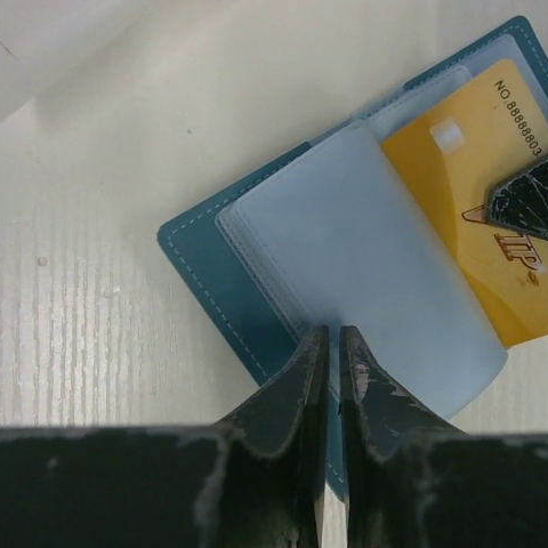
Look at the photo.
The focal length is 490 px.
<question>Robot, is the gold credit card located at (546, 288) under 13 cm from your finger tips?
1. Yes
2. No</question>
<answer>1</answer>
